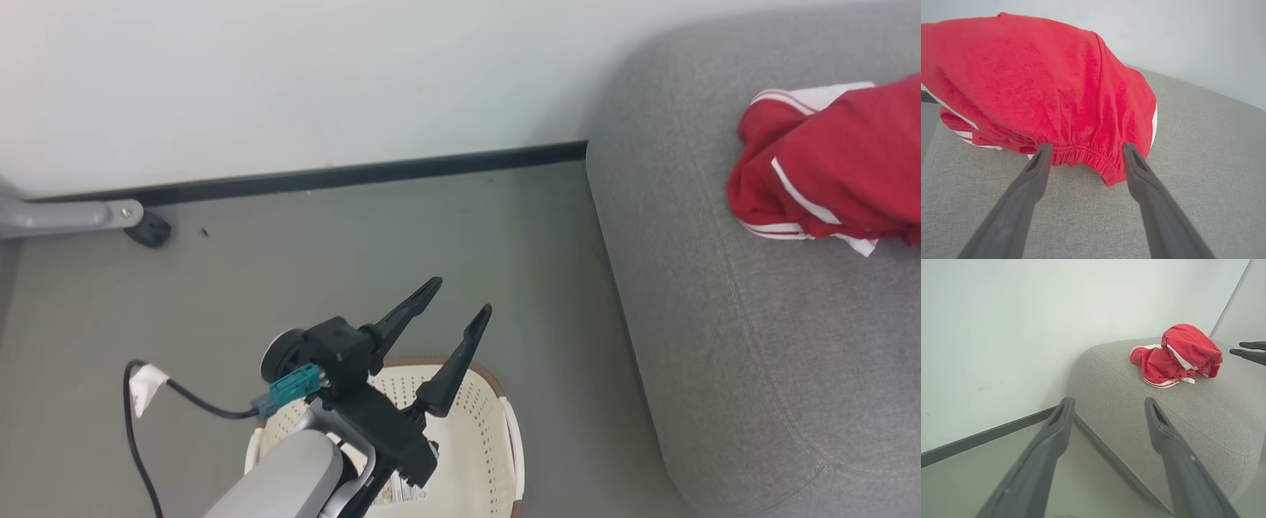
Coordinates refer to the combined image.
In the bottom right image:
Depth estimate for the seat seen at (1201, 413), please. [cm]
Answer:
36.7 cm
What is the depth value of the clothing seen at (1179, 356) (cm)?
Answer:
35.9 cm
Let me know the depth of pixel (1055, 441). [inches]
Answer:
3.2 in
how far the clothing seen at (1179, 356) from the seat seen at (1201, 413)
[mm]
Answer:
139 mm
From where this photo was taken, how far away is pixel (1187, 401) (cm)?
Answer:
39.1 cm
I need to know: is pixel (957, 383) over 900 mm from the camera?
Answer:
no
